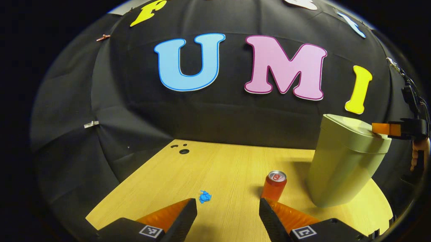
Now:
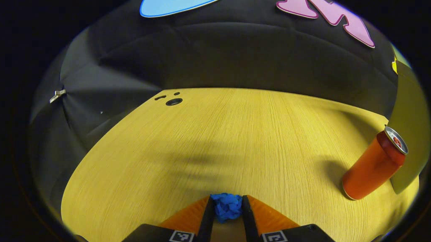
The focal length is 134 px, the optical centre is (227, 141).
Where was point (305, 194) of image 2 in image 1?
[241, 197]
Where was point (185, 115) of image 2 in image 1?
[190, 161]
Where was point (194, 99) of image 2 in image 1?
[196, 150]
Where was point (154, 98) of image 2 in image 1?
[170, 146]
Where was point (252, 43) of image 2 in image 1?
[230, 120]
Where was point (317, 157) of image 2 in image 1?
[253, 184]
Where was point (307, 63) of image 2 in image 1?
[263, 129]
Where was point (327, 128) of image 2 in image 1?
[269, 169]
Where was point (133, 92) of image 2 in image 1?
[153, 136]
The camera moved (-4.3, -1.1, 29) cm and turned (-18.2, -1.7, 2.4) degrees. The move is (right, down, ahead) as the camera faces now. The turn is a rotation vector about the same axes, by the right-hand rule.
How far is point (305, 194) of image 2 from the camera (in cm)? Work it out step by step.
Same point in image 1: (241, 197)
Lens distortion: too large to triangulate
Depth ≈ 14.6 cm
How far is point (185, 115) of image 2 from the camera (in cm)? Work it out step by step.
Same point in image 1: (190, 161)
Lens distortion: too large to triangulate
Depth ≈ 29.8 cm
